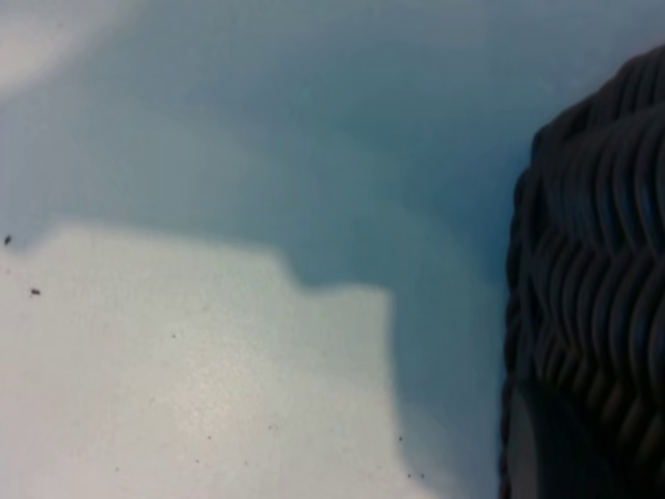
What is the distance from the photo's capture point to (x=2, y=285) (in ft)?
0.557

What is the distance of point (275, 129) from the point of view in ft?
0.587

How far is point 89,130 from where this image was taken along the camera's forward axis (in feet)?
0.554

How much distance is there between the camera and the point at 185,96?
173mm

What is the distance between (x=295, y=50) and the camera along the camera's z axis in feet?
0.580

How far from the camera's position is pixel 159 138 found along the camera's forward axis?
173 mm
